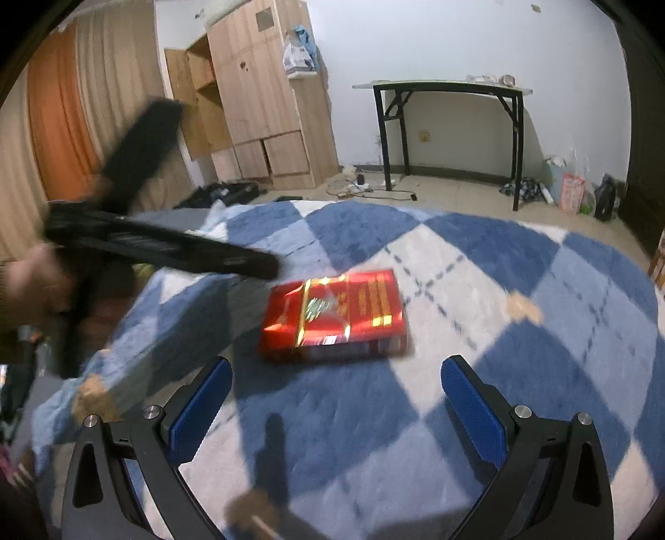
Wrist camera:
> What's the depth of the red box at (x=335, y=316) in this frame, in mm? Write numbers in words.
One hundred eighty millimetres
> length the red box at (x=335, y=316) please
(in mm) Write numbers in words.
One hundred four millimetres
